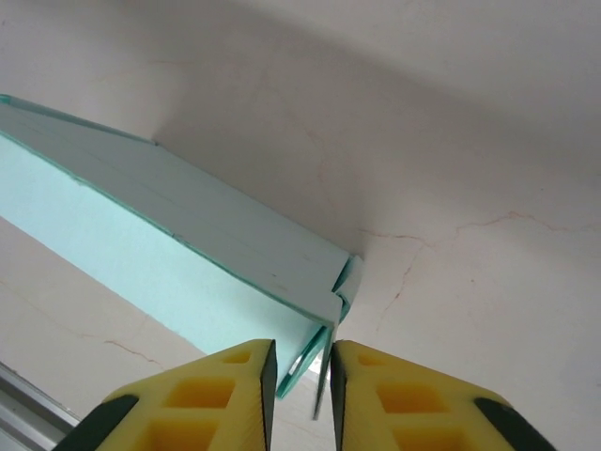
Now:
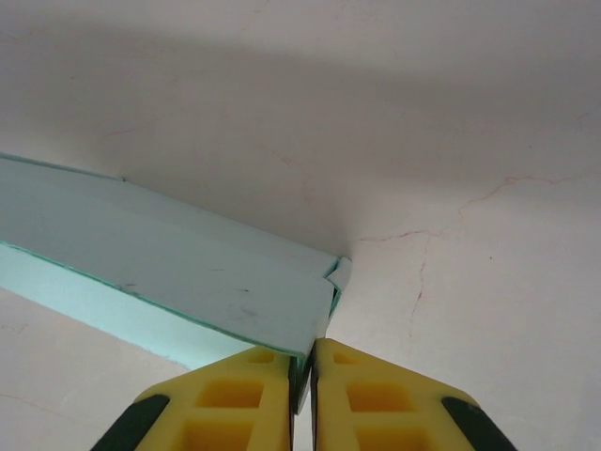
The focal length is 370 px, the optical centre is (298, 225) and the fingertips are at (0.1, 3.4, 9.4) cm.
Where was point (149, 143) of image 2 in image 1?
[185, 83]
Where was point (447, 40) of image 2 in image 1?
[495, 63]
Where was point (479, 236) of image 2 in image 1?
[468, 258]
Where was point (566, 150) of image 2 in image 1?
[573, 202]
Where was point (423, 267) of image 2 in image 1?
[408, 271]
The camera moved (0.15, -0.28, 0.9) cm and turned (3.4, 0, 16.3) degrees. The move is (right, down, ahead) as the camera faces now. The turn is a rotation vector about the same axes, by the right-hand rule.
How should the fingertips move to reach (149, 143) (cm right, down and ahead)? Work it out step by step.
Match in image 1: (185, 83)
Lens distortion: small
Corrected for the turn = (185, 83) rotated by (-3.4, 0, -16.3) degrees = (155, 144)
Disparity in x = 155 − 149 = 6 px, too small to triangulate
Estimated depth ≈ 22.6 cm
Right of the camera = (x − centre x) × depth ÷ focal length = (149 − 298) × 22.6 ÷ 370 = -9.1 cm
Down from the camera = (y − centre y) × depth ÷ focal length = (143 − 225) × 22.6 ÷ 370 = -5.0 cm
Offset = (right, down, depth) − fingertips = (-9.1, -5.0, 22.6) − (0.1, 3.4, 9.4) = (-9.2, -8.4, 13.2) cm
Between the fingers? no
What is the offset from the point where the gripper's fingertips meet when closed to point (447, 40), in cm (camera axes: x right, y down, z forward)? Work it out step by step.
Match in image 1: (495, 63)
Lens distortion: small
Corrected for the turn = (495, 63) rotated by (-3.4, 0, -16.3) degrees = (441, 41)
Disparity in x = 441 − 447 = -6 px, too small to triangulate
Estimated depth ≈ 19.2 cm
Right of the camera = (x − centre x) × depth ÷ focal length = (447 − 298) × 19.2 ÷ 370 = 7.7 cm
Down from the camera = (y − centre y) × depth ÷ focal length = (40 − 225) × 19.2 ÷ 370 = -9.6 cm
Offset = (right, down, depth) − fingertips = (7.7, -9.6, 19.2) − (0.1, 3.4, 9.4) = (7.6, -13.0, 9.8) cm
Between the fingers? no
